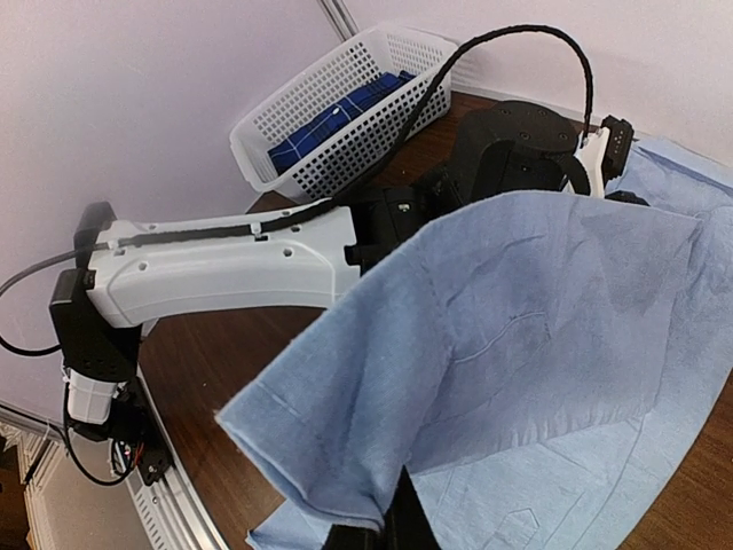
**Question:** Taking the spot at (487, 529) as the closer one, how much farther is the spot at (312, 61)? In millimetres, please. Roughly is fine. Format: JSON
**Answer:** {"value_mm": 408}

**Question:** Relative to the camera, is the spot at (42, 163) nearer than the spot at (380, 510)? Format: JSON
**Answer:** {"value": false}

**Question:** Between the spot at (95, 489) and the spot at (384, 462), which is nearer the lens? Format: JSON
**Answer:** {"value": "spot at (384, 462)"}

